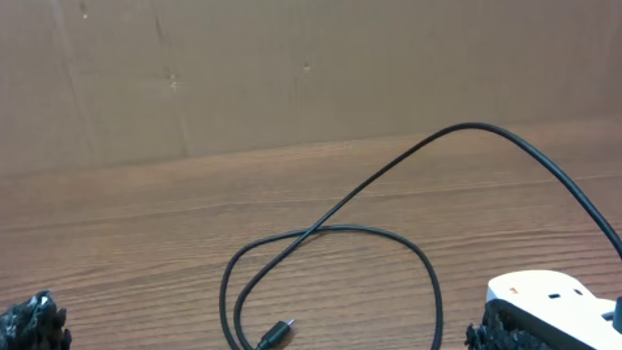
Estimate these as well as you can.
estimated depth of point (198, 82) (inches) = 23.4
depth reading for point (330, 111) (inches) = 24.5
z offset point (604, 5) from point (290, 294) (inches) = 8.4
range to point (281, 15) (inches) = 22.0
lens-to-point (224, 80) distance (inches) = 23.4
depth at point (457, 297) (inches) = 13.7
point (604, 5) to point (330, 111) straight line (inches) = 15.0
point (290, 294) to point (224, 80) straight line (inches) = 13.6
